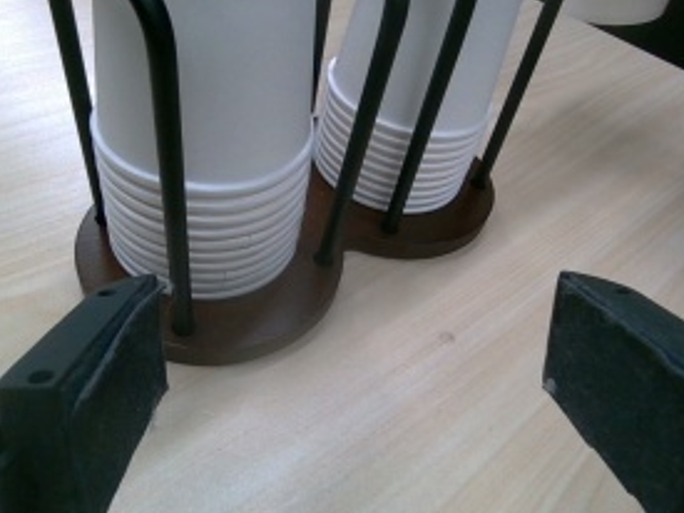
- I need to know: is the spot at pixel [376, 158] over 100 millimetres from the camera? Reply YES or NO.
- YES.
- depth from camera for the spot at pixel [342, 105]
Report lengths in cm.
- The spot at pixel [342, 105] sits about 22.9 centimetres away.
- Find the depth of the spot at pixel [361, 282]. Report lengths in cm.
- The depth is 23.2 centimetres.
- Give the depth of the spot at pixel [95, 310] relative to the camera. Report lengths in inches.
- Roughly 3.2 inches.
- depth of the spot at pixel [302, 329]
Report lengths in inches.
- Depth: 7.9 inches.
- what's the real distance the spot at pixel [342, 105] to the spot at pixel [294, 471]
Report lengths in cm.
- Just about 14.5 centimetres.
